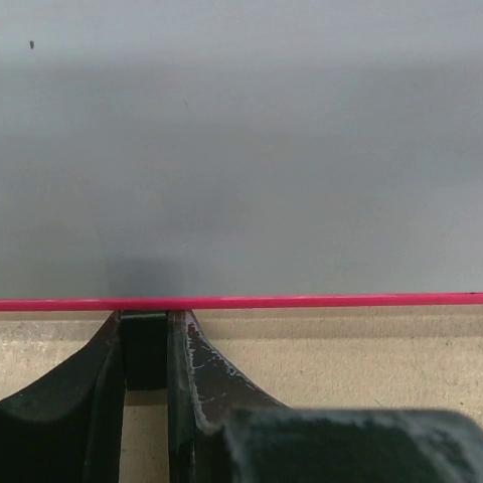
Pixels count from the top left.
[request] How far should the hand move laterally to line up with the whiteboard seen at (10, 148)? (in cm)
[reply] 3.1 centimetres to the left
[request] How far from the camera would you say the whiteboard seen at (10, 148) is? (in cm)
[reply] about 9.9 centimetres
